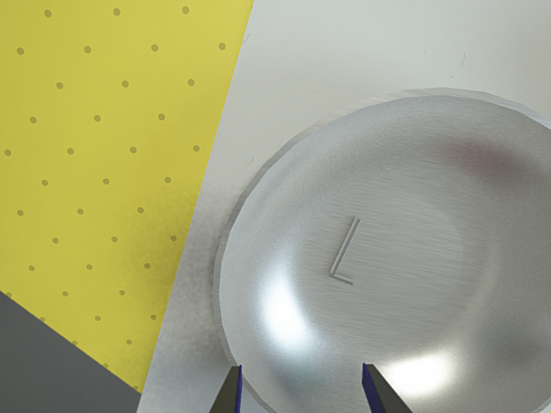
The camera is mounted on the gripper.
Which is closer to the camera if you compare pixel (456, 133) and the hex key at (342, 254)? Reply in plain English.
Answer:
Between pixel (456, 133) and the hex key at (342, 254), the one closer to the camera is pixel (456, 133).
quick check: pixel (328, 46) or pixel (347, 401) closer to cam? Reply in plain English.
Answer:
Out of pixel (328, 46) and pixel (347, 401), closest to the camera is pixel (328, 46).
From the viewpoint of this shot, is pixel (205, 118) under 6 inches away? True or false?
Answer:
False.
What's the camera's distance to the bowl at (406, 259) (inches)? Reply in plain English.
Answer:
Measured from the camera, the bowl at (406, 259) is 8.5 inches away.
